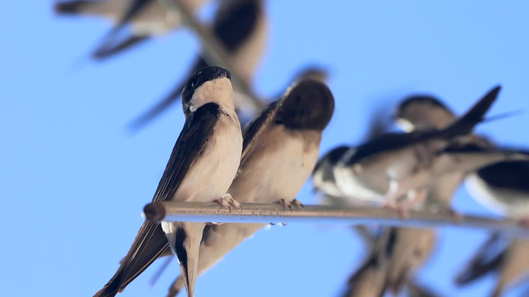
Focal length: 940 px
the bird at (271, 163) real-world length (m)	0.12
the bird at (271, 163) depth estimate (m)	0.46
